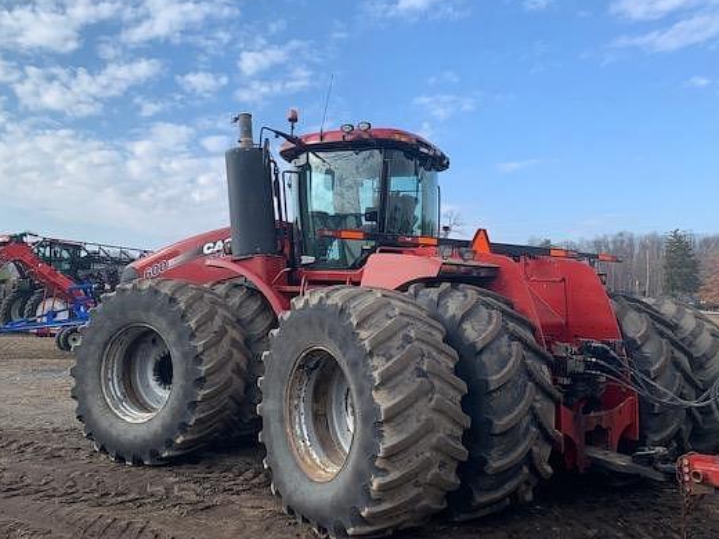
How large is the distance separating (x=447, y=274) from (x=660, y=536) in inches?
82.7

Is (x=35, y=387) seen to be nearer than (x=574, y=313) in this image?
No

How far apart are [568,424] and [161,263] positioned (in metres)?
4.93

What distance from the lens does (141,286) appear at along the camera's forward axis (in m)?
6.47

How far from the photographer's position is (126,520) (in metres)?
4.72

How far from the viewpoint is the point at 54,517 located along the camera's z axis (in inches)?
187

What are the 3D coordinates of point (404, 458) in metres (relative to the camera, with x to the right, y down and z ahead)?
(0.25, 1.04, 3.98)

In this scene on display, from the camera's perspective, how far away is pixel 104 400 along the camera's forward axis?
6.56 m

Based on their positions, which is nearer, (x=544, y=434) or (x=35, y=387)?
(x=544, y=434)

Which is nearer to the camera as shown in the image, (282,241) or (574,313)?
(574,313)

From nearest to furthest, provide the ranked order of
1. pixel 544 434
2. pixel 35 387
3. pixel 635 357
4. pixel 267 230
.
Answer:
pixel 544 434
pixel 635 357
pixel 267 230
pixel 35 387

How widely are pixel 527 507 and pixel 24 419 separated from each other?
5922mm

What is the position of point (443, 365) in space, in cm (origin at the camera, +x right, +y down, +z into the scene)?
(48, 55, 412)

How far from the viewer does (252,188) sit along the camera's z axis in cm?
655

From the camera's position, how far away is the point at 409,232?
6.75m

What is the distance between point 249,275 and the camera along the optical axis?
21.9 feet

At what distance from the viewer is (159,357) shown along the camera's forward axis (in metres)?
6.77

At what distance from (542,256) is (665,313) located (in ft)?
4.19

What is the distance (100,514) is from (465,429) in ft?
8.37

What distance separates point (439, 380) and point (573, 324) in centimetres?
181

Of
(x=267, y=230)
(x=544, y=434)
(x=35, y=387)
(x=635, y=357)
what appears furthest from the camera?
(x=35, y=387)

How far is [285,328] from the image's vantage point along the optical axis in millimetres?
4889

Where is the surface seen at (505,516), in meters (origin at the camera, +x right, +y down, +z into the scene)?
(0.96, 1.63, 4.79)
